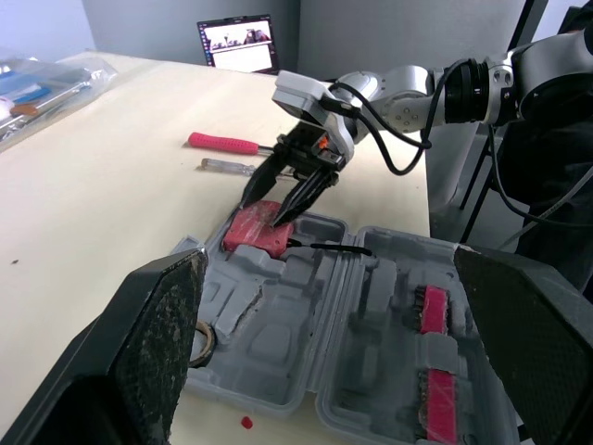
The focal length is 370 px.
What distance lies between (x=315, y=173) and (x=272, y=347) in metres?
0.18

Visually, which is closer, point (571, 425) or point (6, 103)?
point (571, 425)

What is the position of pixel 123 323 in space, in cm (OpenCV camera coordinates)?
(-3.0, 1.7, 6.2)

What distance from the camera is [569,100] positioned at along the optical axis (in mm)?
298

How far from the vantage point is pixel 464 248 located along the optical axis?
0.322 feet

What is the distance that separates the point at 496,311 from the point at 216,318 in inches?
8.64

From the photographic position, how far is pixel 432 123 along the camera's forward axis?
0.36 m

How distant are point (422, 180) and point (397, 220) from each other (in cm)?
9.7

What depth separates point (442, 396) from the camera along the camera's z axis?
0.22 m

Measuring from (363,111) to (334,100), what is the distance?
50 millimetres

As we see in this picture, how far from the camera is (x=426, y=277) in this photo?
0.31 metres

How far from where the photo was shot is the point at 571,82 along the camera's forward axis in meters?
0.29

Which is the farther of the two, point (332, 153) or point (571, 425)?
point (332, 153)

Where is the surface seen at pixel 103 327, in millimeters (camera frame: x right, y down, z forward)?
(-33, 17, 61)

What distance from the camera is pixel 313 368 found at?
23.6 cm

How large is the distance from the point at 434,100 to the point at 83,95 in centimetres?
55.5

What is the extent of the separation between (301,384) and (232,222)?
178mm

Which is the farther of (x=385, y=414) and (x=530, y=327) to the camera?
(x=385, y=414)

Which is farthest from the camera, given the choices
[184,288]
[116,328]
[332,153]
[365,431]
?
[332,153]

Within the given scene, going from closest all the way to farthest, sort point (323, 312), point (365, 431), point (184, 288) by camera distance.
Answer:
point (184, 288) → point (365, 431) → point (323, 312)

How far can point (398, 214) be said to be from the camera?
0.39 metres

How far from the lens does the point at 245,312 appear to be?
273 mm

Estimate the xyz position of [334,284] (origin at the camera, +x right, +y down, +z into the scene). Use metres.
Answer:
(0.029, 0.049, 0.298)
